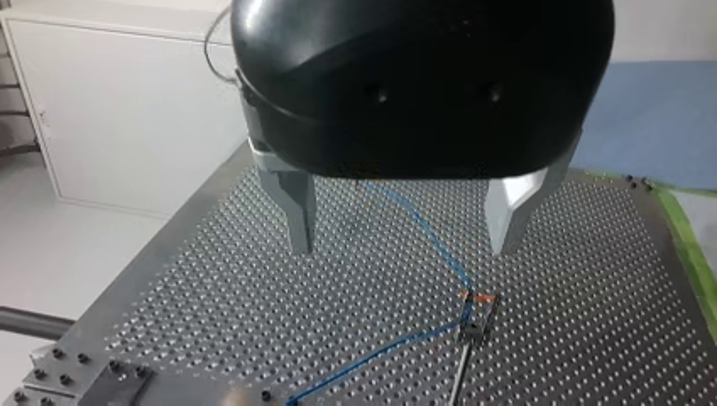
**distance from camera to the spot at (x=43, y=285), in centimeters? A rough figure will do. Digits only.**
164

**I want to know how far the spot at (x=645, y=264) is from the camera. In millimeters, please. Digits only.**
793

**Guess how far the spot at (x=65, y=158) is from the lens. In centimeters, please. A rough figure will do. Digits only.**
188

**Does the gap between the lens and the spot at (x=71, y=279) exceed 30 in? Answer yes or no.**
Yes

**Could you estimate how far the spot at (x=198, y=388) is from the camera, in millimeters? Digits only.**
554

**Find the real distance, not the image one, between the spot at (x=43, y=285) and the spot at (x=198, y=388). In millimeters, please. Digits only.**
1380

